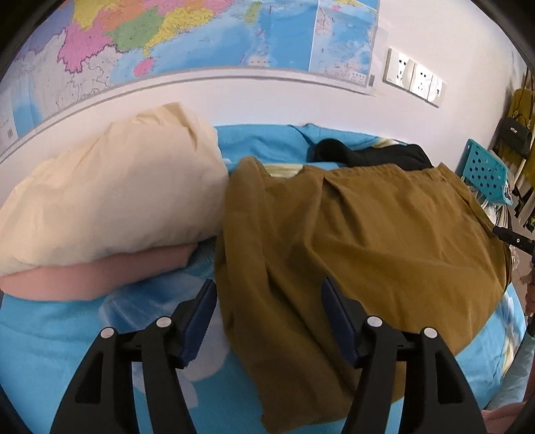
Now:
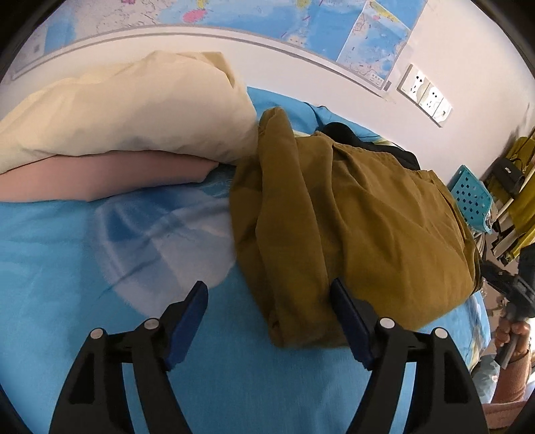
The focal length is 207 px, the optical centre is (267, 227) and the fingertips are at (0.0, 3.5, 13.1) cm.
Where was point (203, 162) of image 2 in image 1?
[180, 247]
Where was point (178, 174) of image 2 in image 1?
[160, 264]
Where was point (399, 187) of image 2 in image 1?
[407, 207]
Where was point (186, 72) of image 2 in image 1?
[143, 147]
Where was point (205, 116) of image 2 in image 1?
[168, 198]
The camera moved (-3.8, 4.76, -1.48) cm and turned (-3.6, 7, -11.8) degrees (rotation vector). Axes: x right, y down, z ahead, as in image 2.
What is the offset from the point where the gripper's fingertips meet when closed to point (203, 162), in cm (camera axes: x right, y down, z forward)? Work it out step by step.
Same point in image 1: (180, 247)
Lens distortion: small
Corrected for the turn = (180, 247) rotated by (3.6, -7, 11.8) degrees = (148, 213)
Parallax in x = 148 - 203 = -55 px
Pixels from centre = 148 - 267 = -119 px
Depth = (focal length * move right - pixels from centre * move ahead) / parallax = (207 * (-3.8) - (-119) * (-1.48)) / (-55) = (-786.6 - 176.12) / (-55) = -962.72 / (-55) = 17.5 cm
Right of the camera ~ -5.7 cm
Down from the camera ~ -5.9 cm
Offset = (right, down, depth) - fingertips = (-5.7, -5.9, 17.5) - (0.0, 3.5, 13.1) = (-5.7, -9.4, 4.4) cm
Between the fingers? no
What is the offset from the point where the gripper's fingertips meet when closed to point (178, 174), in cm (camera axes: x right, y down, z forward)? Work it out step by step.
Same point in image 1: (160, 264)
Lens distortion: too large to triangulate
Depth by eye ~ 16.3 cm
Right of the camera ~ -7.6 cm
Down from the camera ~ -4.6 cm
Offset = (right, down, depth) - fingertips = (-7.6, -4.6, 16.3) - (0.0, 3.5, 13.1) = (-7.6, -8.1, 3.2) cm
Between the fingers? no
